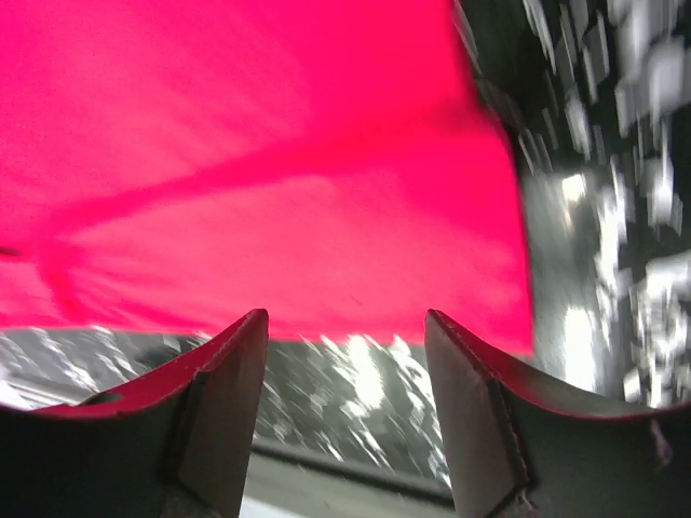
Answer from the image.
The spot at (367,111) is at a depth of 177 mm.
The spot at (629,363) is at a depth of 198 mm.
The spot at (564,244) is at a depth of 177 mm.
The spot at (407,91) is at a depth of 165 mm.
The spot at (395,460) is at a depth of 342 mm.
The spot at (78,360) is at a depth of 511 mm.
